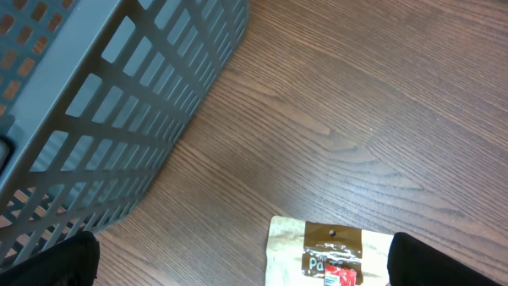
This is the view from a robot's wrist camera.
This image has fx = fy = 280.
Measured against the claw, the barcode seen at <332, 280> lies right.
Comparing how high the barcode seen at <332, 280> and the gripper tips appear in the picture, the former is lower.
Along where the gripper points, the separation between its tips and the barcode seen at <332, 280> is 145 mm.
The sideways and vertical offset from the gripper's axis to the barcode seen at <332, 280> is 106 mm to the right and 198 mm down.
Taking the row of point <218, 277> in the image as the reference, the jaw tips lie above it.
